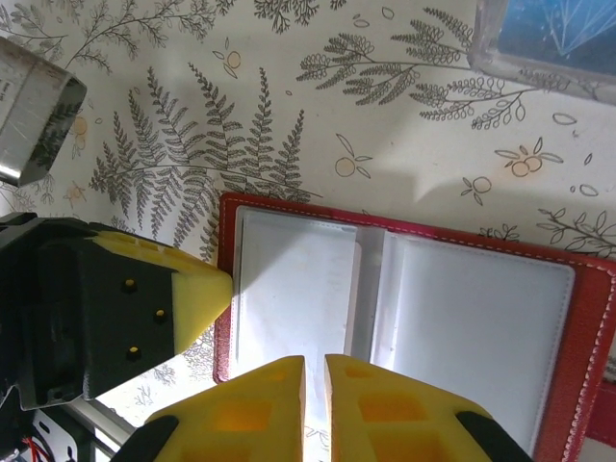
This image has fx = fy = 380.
Forward distance along the gripper's pointing direction, fingertips to the blue credit card at (563, 33)?
A: 9.2 cm
B: 4.6 cm
C: 2.3 cm
D: 18.5 cm
B
How much space is there between your fingertips and the small red folding card holder at (587, 336)?
A: 1.9 cm
B: 4.1 cm
C: 19.4 cm
D: 8.9 cm
D
left or right of the gripper, the blue credit card at (563, 33)?
A: right
B: left
A
How far should the fingers shift up or down, in the wrist frame, to be in line with the blue credit card at (563, 33)?
A: 7.8 cm down
B: 7.8 cm up
B
